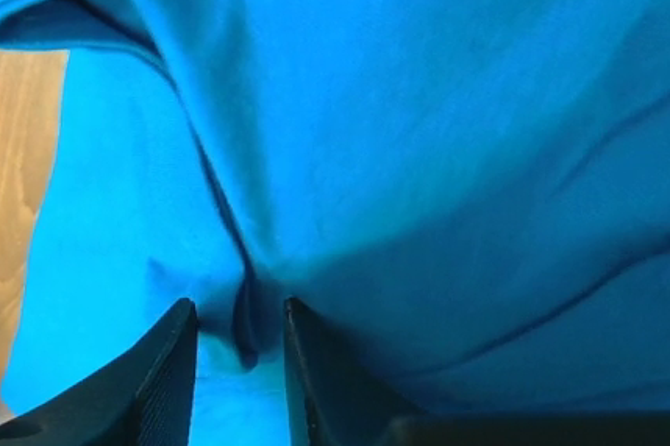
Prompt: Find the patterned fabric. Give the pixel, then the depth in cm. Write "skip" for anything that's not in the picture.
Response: skip

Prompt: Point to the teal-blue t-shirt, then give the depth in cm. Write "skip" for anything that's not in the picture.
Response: x=461, y=89, 9.6 cm

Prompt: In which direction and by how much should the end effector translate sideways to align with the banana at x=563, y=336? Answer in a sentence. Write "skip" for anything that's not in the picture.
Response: skip

